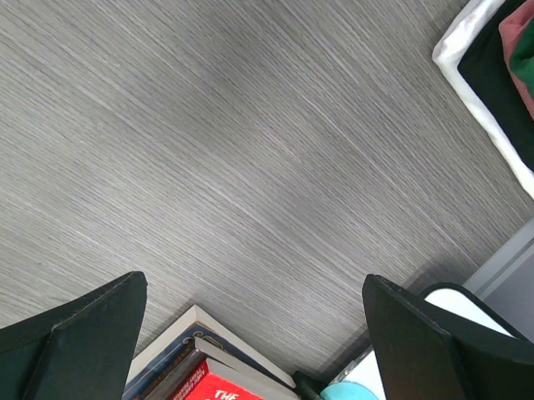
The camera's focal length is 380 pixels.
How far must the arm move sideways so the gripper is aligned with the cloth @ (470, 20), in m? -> 0.137 metres to the right
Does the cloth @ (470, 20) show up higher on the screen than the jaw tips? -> yes
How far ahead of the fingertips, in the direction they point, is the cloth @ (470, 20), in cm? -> 17.7 centimetres
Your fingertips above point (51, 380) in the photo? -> yes
